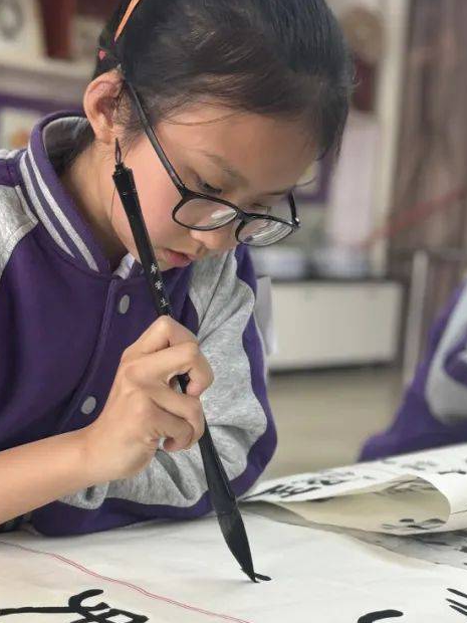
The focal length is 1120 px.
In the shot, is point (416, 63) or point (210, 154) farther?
point (416, 63)

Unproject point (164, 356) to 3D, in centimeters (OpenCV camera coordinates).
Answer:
(-4, 3, 73)

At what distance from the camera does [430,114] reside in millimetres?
6737

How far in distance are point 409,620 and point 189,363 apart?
0.70 ft

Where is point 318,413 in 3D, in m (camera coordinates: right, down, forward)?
(0.39, 0.47, 5.21)

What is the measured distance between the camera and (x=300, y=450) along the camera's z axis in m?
4.21

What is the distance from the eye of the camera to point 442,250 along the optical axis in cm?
653

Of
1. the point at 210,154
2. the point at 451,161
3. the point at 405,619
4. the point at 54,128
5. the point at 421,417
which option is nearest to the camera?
the point at 405,619

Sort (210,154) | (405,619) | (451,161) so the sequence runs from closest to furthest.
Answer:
(405,619) → (210,154) → (451,161)

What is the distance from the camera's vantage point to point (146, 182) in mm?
866

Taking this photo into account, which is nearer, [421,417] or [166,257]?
[166,257]

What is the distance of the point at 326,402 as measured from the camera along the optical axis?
560 cm

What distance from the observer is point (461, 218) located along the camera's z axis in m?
6.62

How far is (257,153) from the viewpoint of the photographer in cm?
85

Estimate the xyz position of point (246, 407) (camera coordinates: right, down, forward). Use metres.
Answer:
(0.01, 0.09, 1.05)

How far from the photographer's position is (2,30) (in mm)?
5361

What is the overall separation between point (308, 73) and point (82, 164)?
0.23 metres

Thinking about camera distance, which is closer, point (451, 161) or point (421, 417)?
point (421, 417)

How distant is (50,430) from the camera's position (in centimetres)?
99

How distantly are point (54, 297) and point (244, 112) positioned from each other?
0.23 m

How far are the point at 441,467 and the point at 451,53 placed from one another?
5772mm

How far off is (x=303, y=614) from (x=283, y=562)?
0.12 metres

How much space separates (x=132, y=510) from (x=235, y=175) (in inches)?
11.6
